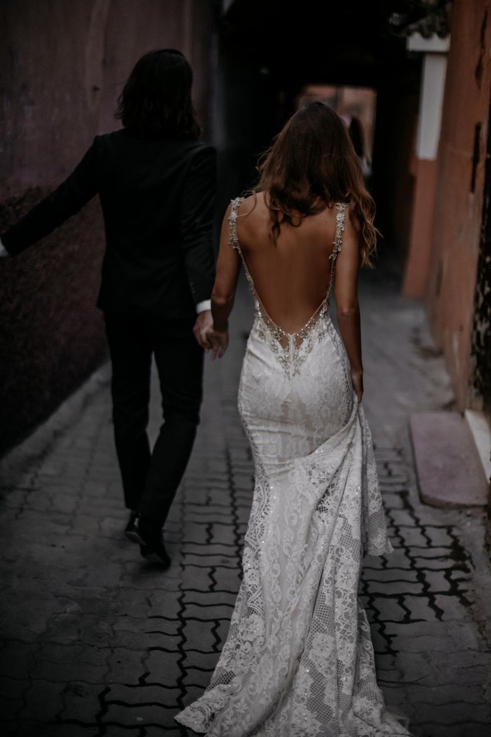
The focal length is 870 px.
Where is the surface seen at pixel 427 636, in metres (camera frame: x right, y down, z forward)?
(0.67, 0.98, 3.21)

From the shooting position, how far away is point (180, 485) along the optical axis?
4656mm

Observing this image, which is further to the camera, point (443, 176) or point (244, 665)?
point (443, 176)

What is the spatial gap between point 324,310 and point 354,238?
26cm

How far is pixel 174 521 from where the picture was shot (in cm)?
420

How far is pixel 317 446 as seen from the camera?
2.80 meters

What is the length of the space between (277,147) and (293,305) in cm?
49

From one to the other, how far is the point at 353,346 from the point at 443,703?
119 cm

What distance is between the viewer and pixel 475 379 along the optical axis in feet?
17.0

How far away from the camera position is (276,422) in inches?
110

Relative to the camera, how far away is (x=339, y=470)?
109 inches

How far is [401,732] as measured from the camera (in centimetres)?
254

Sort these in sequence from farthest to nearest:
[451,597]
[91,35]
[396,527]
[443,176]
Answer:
1. [443,176]
2. [91,35]
3. [396,527]
4. [451,597]

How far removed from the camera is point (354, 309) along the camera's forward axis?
2.68 metres

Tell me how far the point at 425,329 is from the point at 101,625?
18.6 feet

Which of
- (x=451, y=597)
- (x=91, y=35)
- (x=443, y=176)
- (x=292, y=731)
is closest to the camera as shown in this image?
(x=292, y=731)

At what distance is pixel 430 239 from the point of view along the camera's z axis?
30.3 ft

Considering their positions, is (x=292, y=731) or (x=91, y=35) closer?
(x=292, y=731)

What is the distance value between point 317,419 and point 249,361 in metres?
0.30

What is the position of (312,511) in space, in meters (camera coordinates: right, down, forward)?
(0.21, 0.45, 2.71)

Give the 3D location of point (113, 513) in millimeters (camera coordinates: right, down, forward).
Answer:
(-642, 700, 4227)

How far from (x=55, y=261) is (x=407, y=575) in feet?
9.05

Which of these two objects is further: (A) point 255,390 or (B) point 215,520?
(B) point 215,520
